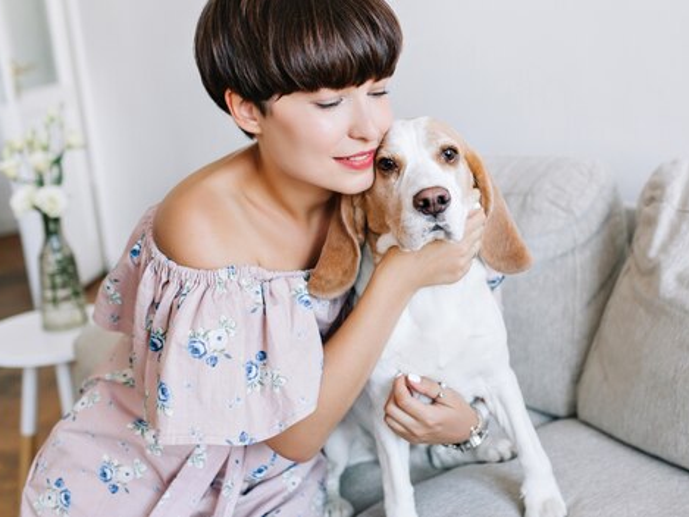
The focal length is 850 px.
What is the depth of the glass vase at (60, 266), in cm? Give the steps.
Edge pixels: (51, 216), (66, 330)
True size ≈ 33.3 cm
Size in the image = √((66 − 51)² + (330 − 216)²) = 115 px
Depth = focal length × true size ÷ size in the image = 850 × 33.3 ÷ 115 = 246.1 cm
